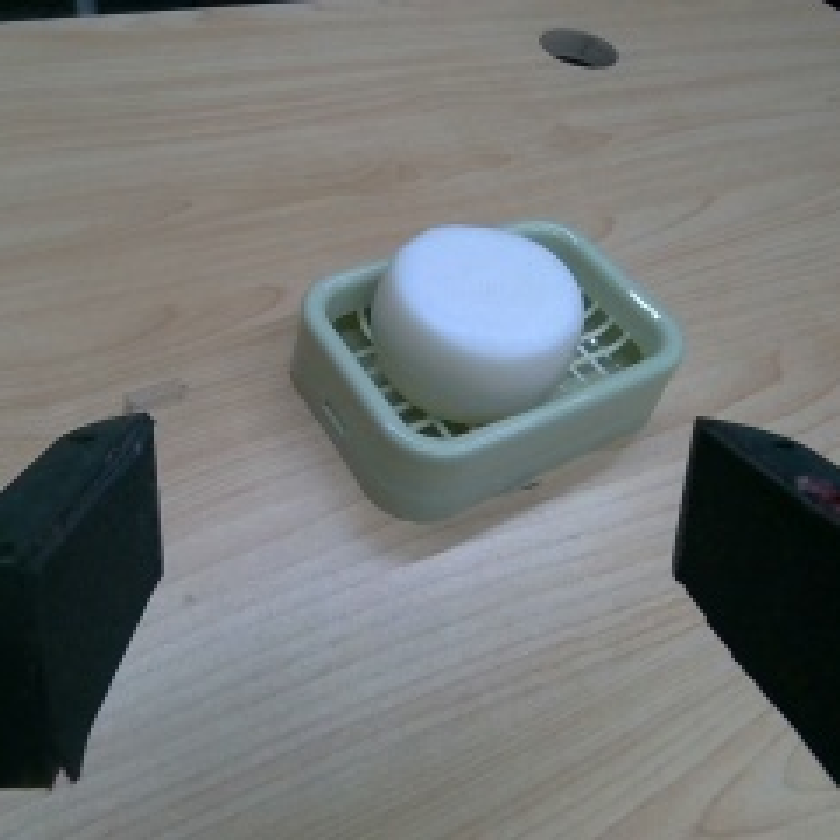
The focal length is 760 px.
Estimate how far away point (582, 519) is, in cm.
25.2
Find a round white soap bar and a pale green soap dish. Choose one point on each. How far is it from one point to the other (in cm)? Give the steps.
Round white soap bar: pixel (477, 302), depth ~ 23.3 cm
Pale green soap dish: pixel (432, 463), depth ~ 22.3 cm
Offset across the image ~ 5.1 cm
Depth offset = 23.3 - 22.3 = 1.0 cm
Total distance = sqrt(offset across the image**2 + depth offset**2) = sqrt(5.1**2 + 1.0**2) = 5.2 cm
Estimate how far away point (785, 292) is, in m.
0.34
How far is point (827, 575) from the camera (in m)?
0.07
